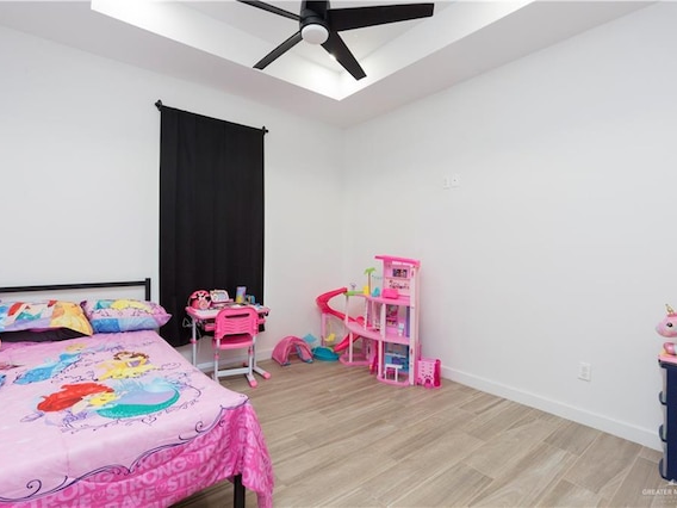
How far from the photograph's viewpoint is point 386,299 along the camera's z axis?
3.43 m

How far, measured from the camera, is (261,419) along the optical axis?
2566mm

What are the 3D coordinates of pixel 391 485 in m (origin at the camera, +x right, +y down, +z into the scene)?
(0.27, 1.20, 1.90)

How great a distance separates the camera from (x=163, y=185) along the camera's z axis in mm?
3197

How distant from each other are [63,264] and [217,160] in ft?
5.12

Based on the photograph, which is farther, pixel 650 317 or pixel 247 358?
pixel 247 358

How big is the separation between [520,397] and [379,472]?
154cm

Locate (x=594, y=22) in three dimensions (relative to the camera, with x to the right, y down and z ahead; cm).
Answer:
(172, -156, 250)

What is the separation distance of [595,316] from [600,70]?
1.69 meters

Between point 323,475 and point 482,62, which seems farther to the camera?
point 482,62

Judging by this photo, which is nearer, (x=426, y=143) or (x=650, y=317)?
(x=650, y=317)

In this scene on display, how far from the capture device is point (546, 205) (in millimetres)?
2808

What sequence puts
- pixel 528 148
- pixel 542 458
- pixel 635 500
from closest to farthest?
pixel 635 500
pixel 542 458
pixel 528 148

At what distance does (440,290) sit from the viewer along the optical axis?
353 centimetres

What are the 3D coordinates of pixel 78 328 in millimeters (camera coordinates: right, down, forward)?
(-1782, 509, 2443)

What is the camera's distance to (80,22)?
249 cm

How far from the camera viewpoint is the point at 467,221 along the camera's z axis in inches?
131

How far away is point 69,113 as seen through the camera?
9.16ft

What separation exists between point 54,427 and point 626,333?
3139 millimetres

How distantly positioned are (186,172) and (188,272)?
0.93 metres

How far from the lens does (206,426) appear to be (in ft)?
4.75

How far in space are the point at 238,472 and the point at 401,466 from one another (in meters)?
0.98

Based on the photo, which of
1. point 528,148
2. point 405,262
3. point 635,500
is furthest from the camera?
point 405,262
